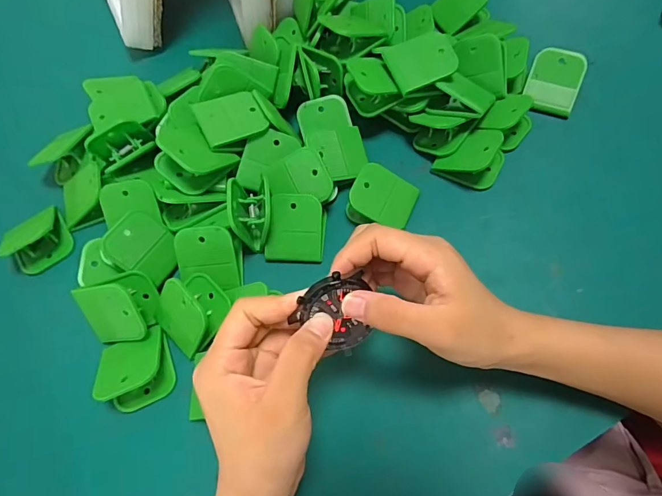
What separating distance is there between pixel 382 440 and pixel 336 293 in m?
0.120

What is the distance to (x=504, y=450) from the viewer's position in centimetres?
26.9

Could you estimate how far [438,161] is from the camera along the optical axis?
1.186 feet

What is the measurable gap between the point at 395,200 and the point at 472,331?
156 mm

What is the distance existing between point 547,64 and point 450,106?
0.106 m

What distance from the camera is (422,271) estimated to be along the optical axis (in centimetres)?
22.6

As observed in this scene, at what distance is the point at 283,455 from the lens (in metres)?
0.210

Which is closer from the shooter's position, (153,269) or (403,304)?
(403,304)

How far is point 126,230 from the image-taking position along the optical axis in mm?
347

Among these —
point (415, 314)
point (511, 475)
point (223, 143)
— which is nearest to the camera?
point (415, 314)

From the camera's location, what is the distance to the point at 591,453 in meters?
0.399

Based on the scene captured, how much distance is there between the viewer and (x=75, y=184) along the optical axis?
0.404m

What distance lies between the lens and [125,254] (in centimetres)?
34.5

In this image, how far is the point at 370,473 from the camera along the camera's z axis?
0.885ft

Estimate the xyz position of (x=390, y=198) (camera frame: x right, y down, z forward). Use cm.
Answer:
(5.1, -4.2, 34.6)

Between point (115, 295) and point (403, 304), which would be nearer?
point (403, 304)

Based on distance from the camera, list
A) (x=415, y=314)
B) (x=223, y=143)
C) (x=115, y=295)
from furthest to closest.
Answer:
(x=223, y=143), (x=115, y=295), (x=415, y=314)

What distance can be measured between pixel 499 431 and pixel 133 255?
0.307 m

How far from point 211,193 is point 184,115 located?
0.228 feet

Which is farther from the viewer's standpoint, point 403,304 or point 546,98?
point 546,98

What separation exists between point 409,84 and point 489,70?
3.23 inches

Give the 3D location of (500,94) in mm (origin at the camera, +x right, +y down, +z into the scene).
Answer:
(154, -139, 362)

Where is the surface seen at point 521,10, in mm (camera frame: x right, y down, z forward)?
(217, -269, 451)
